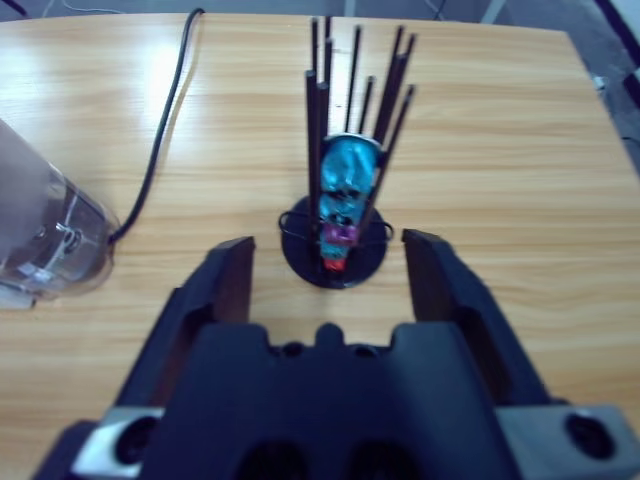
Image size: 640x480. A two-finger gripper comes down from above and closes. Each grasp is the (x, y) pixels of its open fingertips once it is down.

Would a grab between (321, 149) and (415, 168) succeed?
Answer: No

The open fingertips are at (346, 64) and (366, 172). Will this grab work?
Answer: No

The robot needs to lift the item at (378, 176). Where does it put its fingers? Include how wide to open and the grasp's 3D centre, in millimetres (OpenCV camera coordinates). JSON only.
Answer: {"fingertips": [[287, 110], [423, 139]], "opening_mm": 71, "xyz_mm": [14, -66, 152]}

